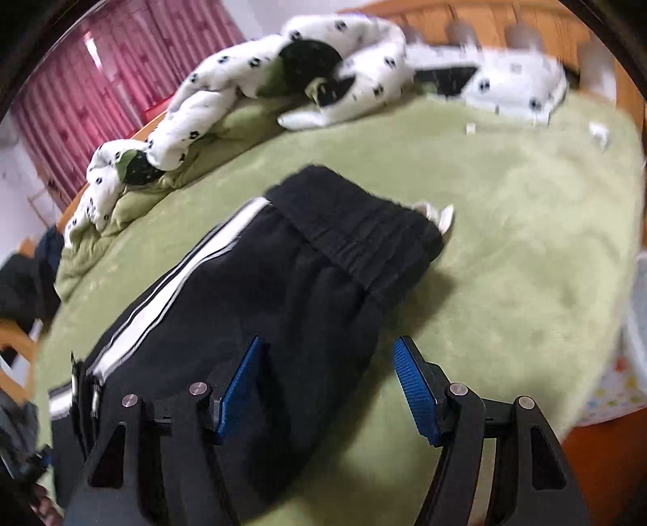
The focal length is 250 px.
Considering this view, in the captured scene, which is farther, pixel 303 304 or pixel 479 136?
pixel 479 136

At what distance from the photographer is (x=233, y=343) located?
0.157 m

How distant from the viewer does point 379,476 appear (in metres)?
0.096

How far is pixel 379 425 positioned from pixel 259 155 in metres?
0.518

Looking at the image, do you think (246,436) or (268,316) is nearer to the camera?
(246,436)

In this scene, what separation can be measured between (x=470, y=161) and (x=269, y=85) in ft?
1.534

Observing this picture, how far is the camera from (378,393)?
0.127 meters

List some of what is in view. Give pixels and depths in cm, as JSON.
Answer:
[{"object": "gathered elastic waistband", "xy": [356, 231], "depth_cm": 13.5}]

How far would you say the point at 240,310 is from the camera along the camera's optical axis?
0.529 feet

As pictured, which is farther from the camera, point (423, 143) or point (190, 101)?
point (190, 101)

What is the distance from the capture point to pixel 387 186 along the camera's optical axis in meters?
0.243

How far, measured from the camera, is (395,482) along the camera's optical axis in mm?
91

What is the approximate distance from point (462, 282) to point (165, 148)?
0.652m

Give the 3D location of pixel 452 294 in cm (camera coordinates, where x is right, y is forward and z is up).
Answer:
(8.1, 14.7, -1.2)

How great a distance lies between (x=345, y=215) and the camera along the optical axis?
14.4 centimetres

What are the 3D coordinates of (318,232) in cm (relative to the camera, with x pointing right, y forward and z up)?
(-0.5, 14.3, 2.5)

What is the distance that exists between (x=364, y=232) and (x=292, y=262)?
0.146 feet

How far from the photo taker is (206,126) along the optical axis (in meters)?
0.467
